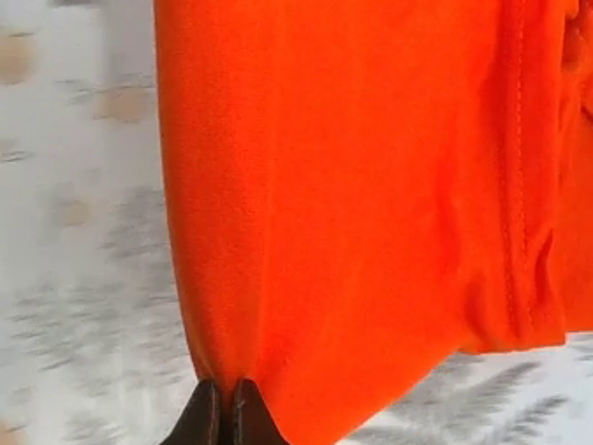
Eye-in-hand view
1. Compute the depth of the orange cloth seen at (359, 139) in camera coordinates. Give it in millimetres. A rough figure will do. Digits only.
251
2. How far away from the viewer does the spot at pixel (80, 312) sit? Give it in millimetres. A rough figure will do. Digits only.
244
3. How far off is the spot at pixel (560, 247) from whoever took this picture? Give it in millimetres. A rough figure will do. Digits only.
270
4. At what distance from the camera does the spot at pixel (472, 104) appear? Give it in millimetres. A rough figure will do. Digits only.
263
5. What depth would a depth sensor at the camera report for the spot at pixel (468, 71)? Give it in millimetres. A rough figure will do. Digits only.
262
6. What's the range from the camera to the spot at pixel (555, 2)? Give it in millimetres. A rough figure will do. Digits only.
257
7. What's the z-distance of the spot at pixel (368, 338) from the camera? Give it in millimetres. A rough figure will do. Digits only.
249
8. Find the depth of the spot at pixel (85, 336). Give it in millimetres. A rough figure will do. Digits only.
244
